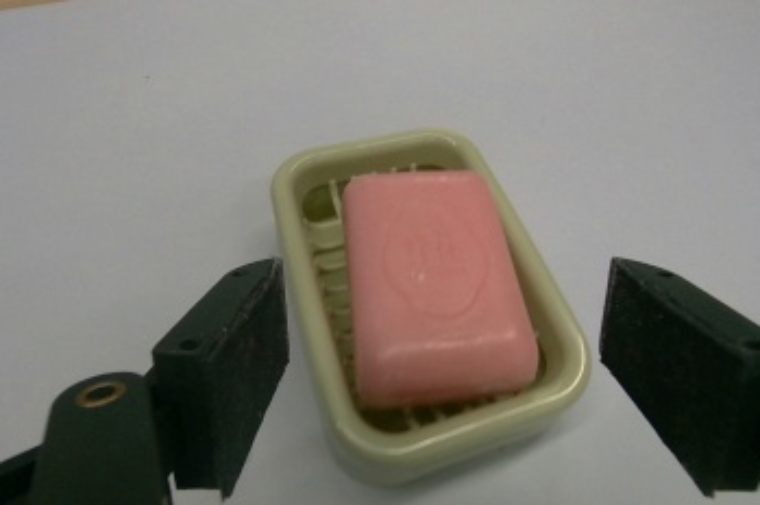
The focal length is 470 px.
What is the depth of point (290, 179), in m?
0.178
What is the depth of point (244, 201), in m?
0.211
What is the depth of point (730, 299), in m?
0.199
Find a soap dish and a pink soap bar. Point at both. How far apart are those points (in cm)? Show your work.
Soap dish: pixel (393, 445), depth ~ 12.9 cm
Pink soap bar: pixel (443, 338), depth ~ 13.4 cm
Difference across the image ~ 3.2 cm
Depth difference = 13.4 - 12.9 = 0.5 cm
Total distance = sqrt(difference across the image**2 + depth difference**2) = sqrt(3.2**2 + 0.5**2) = 3.2 cm
